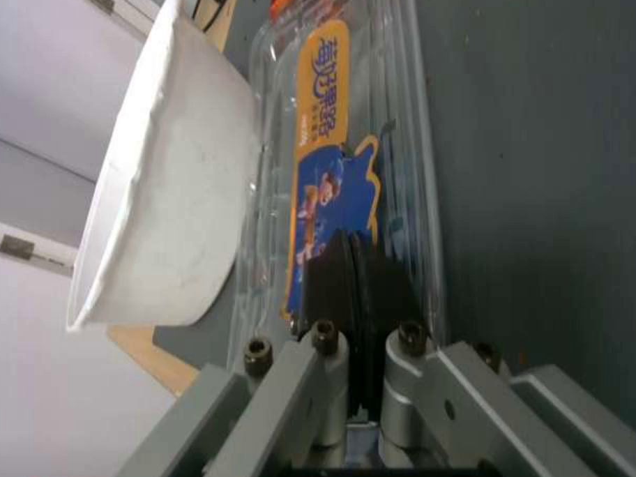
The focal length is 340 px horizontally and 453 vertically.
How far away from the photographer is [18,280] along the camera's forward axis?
1.937 ft

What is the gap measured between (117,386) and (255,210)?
2.132 feet

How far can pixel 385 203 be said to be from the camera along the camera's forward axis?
0.15 metres

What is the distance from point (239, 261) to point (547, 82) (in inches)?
8.36

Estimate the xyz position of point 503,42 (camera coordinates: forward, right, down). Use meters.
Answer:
(0.138, 0.077, -0.061)

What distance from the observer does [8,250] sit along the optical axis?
59.7cm

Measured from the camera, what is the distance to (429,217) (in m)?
0.14

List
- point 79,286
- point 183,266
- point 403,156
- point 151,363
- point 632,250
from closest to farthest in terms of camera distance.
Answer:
1. point 632,250
2. point 403,156
3. point 183,266
4. point 79,286
5. point 151,363

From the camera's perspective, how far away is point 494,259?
12.0 cm

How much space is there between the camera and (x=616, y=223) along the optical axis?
0.10 m

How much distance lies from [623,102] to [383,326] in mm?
90

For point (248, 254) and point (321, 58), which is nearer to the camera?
point (321, 58)

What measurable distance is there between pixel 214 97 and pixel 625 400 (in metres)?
0.25

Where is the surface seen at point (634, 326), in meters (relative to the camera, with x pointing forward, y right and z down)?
(0.089, 0.084, 0.017)

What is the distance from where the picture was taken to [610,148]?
0.333ft

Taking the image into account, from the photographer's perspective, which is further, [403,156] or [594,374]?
[403,156]

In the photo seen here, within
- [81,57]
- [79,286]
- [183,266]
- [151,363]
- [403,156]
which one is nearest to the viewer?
[403,156]

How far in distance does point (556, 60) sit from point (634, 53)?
22 mm

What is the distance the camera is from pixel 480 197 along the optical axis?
13.0cm

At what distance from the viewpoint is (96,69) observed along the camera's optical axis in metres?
0.75

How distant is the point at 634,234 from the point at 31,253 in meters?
0.81

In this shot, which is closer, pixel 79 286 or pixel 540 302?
pixel 540 302

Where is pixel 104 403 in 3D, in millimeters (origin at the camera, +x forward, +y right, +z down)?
(718, -455, 264)
